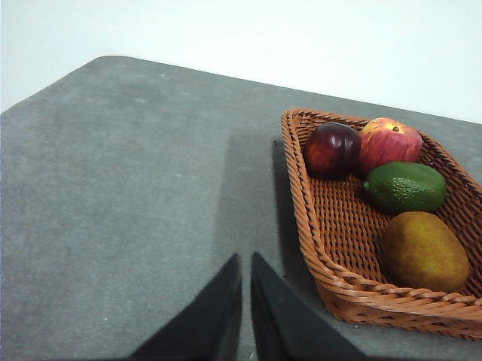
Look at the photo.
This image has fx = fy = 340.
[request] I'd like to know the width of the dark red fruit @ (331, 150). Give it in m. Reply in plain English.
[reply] A gripper closing on the dark red fruit @ (331, 150) needs an opening of about 0.060 metres.
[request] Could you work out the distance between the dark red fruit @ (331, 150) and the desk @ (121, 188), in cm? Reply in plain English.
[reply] distance from the dark red fruit @ (331, 150) to the desk @ (121, 188) is roughly 21.8 centimetres
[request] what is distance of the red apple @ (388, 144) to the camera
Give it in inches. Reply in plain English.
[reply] From where the picture was taken, the red apple @ (388, 144) is about 14.6 inches away.
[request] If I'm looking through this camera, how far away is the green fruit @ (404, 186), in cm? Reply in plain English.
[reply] The green fruit @ (404, 186) lies at roughly 33.3 centimetres from the camera.
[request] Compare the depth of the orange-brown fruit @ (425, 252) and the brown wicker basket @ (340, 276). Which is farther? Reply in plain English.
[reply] Out of the orange-brown fruit @ (425, 252) and the brown wicker basket @ (340, 276), the one further from the camera is the orange-brown fruit.
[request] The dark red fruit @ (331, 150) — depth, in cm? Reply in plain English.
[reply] From the viewpoint of this photo, the dark red fruit @ (331, 150) is 36.6 centimetres away.
